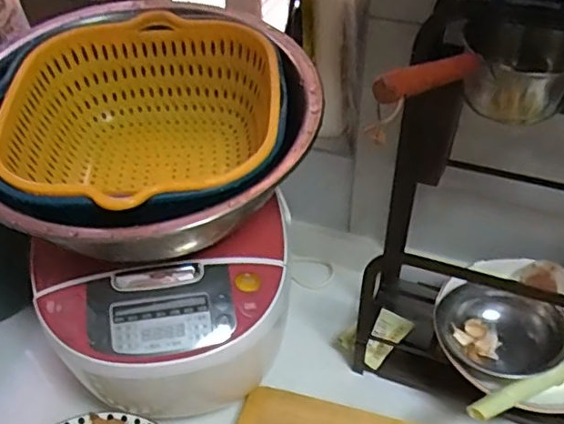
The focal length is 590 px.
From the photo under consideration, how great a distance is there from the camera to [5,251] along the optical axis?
0.711 m

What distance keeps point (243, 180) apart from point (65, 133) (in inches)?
9.09

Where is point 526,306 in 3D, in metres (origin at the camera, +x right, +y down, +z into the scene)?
(0.248, 0.099, 0.596)

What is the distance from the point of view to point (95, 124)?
2.059ft

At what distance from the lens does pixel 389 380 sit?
695 mm

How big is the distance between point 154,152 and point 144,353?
0.216 metres

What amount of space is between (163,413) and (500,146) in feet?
1.780

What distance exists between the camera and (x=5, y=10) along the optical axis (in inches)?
34.33

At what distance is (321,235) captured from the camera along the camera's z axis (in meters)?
0.790

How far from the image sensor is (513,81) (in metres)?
0.467

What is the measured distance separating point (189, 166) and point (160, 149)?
0.043 meters

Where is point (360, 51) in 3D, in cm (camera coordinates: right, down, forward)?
(8.3, -16.4, 66.4)

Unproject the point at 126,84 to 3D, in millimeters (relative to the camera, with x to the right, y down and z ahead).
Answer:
(-160, -125, 630)

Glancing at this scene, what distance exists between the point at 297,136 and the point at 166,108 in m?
0.197

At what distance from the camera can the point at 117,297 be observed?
52.0cm

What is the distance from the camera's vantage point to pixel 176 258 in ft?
1.709

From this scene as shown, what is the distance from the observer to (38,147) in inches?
21.53

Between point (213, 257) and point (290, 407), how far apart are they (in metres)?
0.211
